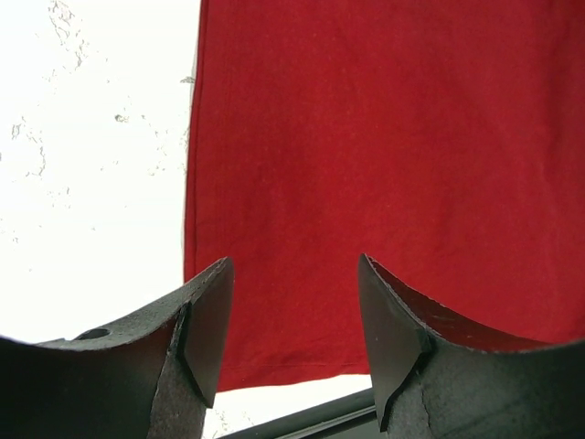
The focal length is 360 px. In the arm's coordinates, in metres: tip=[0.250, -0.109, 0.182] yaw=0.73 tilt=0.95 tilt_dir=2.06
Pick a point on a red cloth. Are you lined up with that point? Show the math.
Red cloth: at (407, 133)
Going straight down, the gripper lands at: (236, 248)
Error right in the picture ≈ 0.170 m
Error up in the picture ≈ 0.112 m
Picture right, in the arm's axes = (cos(yaw), sin(yaw)) = (cos(0.73), sin(0.73)) = (0.745, 0.667)
Picture up, in the arm's axes = (-sin(yaw), cos(yaw)) = (-0.667, 0.745)
Move = error right × picture right + error up × picture up = 0.170 × (0.745, 0.667) + 0.112 × (-0.667, 0.745) = (0.052, 0.197) m
Target = tip + move = (0.250, -0.109) + (0.052, 0.197) = (0.302, 0.088) m
Distance to move = √(0.052² + 0.197²) = 0.204 m
Lined up (within 0.02 m)? 0.204 ≥ 0.02, so no
